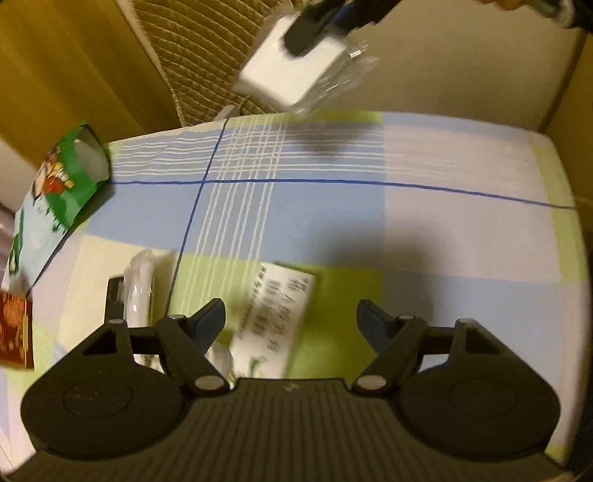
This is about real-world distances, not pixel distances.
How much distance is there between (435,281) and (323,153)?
150 millimetres

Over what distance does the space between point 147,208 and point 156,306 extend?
11.3 cm

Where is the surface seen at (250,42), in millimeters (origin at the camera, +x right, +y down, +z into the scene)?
(-99, -473, 545)

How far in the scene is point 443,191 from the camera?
0.675 ft

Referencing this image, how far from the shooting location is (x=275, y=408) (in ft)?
0.17

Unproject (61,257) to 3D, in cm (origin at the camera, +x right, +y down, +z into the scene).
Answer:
(-31.8, 2.8, 28.4)

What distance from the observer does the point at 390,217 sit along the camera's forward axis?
208 mm

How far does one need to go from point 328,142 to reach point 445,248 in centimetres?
14.4

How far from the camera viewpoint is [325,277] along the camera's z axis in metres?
0.20

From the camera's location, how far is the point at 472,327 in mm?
79

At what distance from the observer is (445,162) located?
216 millimetres

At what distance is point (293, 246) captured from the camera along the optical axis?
21.7 cm

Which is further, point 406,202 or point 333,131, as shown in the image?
point 333,131

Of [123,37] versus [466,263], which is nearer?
[466,263]

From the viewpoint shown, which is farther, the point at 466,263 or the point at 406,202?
the point at 406,202

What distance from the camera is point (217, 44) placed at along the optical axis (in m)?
0.56

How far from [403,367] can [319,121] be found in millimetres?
254

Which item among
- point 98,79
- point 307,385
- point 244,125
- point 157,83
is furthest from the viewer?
point 157,83

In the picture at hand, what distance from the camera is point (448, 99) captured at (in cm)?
62.2

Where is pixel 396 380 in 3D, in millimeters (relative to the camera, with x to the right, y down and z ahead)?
(27, 37, 61)

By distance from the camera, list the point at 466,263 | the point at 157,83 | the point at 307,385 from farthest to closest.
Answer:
1. the point at 157,83
2. the point at 466,263
3. the point at 307,385

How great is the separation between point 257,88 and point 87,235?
0.928 ft

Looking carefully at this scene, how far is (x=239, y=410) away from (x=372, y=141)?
24.5 centimetres
